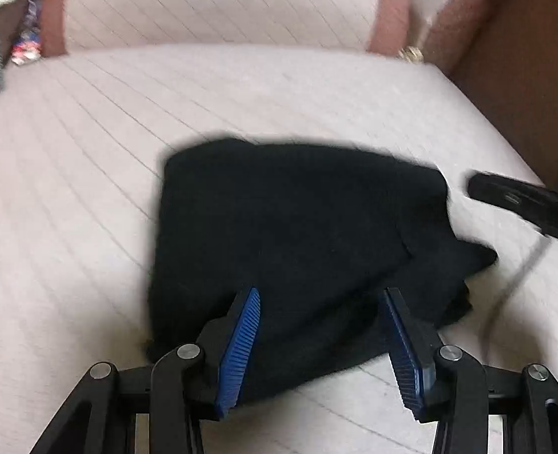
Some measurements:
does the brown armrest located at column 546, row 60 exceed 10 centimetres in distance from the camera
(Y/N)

Y.

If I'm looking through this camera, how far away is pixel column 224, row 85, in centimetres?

36.9 centimetres, roughly.

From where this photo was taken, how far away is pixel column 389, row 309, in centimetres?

It's 9.9 centimetres away.

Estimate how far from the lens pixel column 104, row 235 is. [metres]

The camera is 0.216 metres from pixel column 104, row 235.

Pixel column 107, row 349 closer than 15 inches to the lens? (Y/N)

Y.

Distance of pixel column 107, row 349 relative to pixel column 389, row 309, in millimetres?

Roughly 173 millimetres in a straight line.

